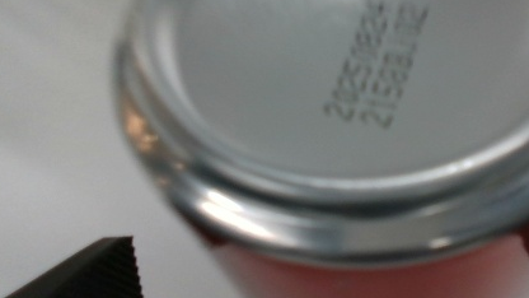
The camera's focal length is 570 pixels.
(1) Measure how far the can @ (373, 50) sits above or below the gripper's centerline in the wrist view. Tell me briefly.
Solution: Moving 1.3 centimeters up aligns it.
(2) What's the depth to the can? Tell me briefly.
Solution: It's roughly 26.0 centimeters from the lens.
